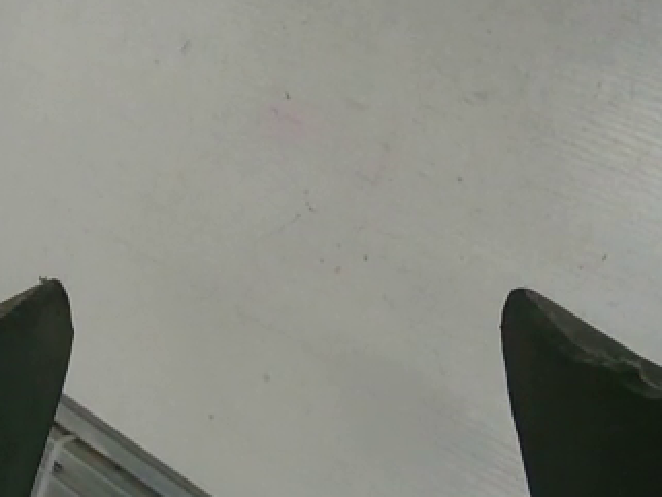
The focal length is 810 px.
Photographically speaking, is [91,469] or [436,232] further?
[91,469]

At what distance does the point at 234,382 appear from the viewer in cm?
41.2

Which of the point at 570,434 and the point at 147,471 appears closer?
the point at 570,434

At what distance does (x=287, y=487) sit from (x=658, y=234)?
20.9 cm

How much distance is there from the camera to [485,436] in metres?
0.362

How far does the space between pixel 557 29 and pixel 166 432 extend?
27.8 centimetres

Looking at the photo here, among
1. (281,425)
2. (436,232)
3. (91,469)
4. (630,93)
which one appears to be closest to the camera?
(630,93)

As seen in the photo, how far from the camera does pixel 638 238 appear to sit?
1.106 feet

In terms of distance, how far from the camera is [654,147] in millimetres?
334

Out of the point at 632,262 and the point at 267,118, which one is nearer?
the point at 632,262

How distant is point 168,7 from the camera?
429mm

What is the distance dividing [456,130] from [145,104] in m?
0.173

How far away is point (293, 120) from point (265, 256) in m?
0.069

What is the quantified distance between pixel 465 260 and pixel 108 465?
227mm

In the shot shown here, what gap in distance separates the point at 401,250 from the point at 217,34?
150mm

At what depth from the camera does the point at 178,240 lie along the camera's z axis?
425mm

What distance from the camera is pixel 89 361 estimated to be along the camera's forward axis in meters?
0.447

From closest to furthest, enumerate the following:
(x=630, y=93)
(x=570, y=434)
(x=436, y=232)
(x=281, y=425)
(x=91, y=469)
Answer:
(x=570, y=434) → (x=630, y=93) → (x=436, y=232) → (x=281, y=425) → (x=91, y=469)

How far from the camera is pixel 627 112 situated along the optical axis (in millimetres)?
338

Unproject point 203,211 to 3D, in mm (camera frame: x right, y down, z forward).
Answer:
(-67, -20, 419)

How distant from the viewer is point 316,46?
0.394 meters

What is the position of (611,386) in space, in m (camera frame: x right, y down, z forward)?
(0.033, 0.016, 0.097)

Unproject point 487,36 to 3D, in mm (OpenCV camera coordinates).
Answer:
(70, -96, 361)
